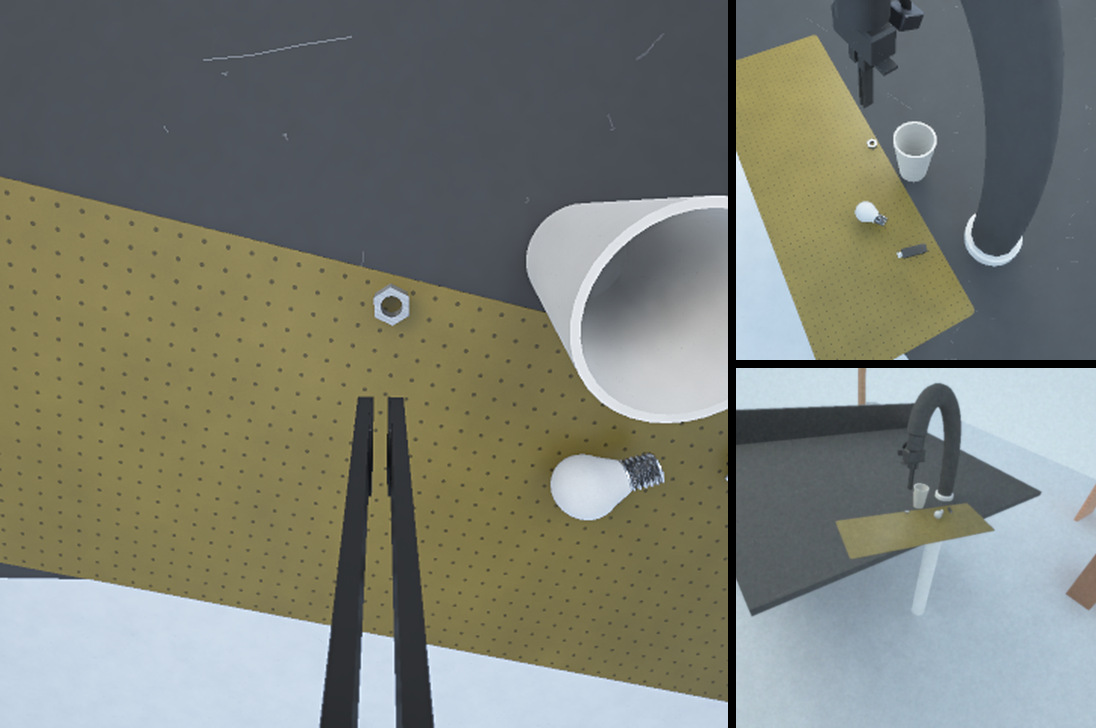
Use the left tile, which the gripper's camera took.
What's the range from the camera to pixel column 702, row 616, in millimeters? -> 307 millimeters
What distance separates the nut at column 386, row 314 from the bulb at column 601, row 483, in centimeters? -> 13.4 centimeters
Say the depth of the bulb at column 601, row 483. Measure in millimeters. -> 240 millimeters
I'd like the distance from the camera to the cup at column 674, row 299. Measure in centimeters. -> 18.8 centimeters
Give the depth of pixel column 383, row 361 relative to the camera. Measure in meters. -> 0.254 meters
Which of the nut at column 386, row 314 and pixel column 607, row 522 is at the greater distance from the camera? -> Pixel column 607, row 522
